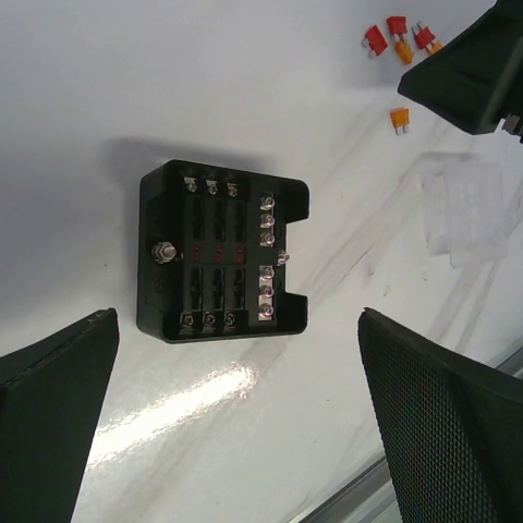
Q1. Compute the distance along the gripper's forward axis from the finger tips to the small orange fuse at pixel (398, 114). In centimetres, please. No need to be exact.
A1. 21 centimetres

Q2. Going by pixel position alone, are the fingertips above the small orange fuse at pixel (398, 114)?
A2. no

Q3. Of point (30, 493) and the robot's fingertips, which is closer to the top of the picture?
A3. the robot's fingertips

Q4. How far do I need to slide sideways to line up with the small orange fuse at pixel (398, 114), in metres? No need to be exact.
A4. 0.13 metres to the right

